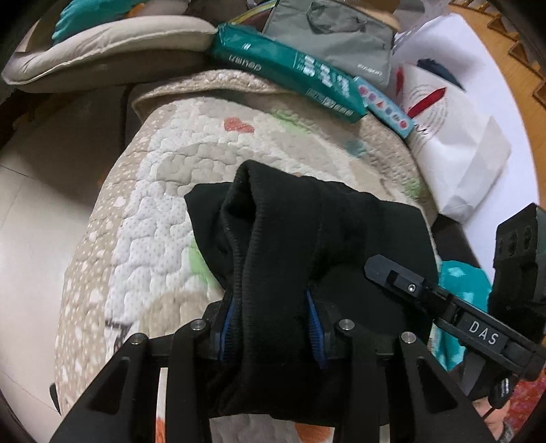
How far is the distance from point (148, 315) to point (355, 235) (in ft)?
0.509

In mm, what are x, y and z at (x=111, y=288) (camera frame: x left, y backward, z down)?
(128, -126, 48)

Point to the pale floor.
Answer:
[30,211]

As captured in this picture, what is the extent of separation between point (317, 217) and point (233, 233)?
39 mm

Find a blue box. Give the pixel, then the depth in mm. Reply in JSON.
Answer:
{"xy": [385, 109], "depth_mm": 429}

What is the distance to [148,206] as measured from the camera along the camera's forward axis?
0.549 ft

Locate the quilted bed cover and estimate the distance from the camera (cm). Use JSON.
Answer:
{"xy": [143, 211], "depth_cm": 16.3}

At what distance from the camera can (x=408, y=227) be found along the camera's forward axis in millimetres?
146

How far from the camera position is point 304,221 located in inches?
3.58

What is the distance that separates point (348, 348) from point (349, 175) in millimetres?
340

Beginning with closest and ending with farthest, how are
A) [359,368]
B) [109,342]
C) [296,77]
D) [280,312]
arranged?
[359,368], [280,312], [109,342], [296,77]

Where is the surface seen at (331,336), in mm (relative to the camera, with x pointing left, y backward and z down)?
(-22, -68, 40)

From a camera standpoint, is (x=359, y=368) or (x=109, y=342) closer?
(x=359, y=368)

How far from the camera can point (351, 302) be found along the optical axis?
0.116 meters

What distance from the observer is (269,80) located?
313 mm

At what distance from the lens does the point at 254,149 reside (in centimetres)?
25.8

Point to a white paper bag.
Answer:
(450, 143)

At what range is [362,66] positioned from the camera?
40.8 cm

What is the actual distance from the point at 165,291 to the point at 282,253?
11.1cm

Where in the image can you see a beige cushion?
[102,54]

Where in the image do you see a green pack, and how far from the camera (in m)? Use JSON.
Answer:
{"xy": [290, 68], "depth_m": 0.287}

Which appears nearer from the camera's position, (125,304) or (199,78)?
(125,304)

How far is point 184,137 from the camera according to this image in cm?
21.8
